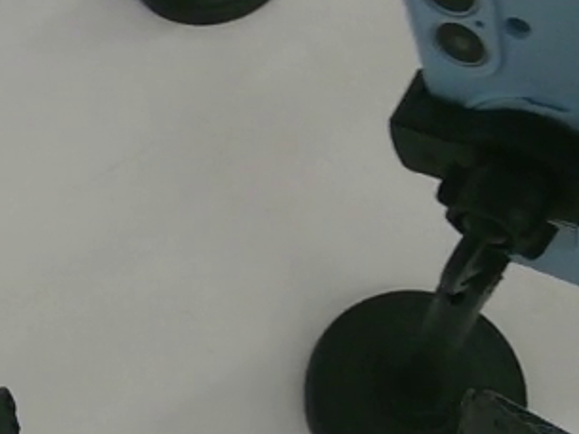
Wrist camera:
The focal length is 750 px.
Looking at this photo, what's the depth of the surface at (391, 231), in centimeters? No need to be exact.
approx. 44 cm
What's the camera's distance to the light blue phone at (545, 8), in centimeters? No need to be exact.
approx. 18 cm
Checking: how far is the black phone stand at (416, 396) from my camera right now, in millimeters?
approx. 368 mm
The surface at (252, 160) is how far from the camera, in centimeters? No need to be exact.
approx. 47 cm
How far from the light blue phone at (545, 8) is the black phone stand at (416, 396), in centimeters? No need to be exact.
approx. 23 cm
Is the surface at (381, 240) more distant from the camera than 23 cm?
yep
